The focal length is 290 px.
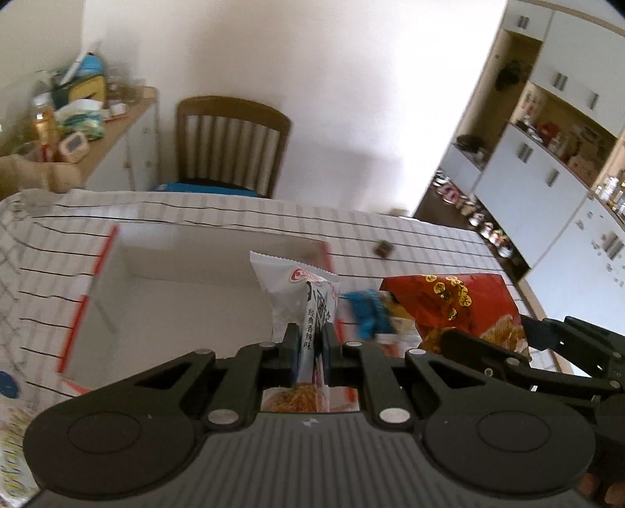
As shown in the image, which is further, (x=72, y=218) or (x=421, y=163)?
(x=421, y=163)

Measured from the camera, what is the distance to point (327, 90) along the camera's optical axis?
3.093 ft

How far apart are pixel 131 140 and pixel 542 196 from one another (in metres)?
2.409

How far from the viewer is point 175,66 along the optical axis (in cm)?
77.1

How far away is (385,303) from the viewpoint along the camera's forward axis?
0.412 m

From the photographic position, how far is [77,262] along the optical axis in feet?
1.147

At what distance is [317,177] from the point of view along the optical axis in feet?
4.004

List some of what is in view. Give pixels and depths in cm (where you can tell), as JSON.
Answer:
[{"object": "white snack packet", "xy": [301, 297], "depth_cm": 14.1}, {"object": "small dark snack", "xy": [384, 248], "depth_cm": 51.6}, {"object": "red bag", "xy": [453, 308]}, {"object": "open orange-edged white box", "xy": [188, 281], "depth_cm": 38.1}, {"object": "wooden chair", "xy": [231, 148], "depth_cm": 101.9}, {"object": "blue packet", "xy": [367, 312], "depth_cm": 39.5}]

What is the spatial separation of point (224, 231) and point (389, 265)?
0.306 m

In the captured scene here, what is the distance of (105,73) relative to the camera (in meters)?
0.637

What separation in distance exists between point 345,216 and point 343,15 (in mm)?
756

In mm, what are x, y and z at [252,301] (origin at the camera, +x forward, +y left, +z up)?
(393, 78, -57)

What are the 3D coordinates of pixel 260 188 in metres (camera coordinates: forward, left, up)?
(1.093, 0.189, 0.276)

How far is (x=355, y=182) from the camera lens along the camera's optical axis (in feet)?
4.155

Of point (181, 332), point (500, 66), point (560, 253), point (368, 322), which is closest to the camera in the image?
point (181, 332)

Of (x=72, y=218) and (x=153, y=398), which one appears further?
(x=72, y=218)

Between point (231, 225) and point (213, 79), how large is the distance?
704 millimetres

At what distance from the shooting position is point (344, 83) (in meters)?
0.925
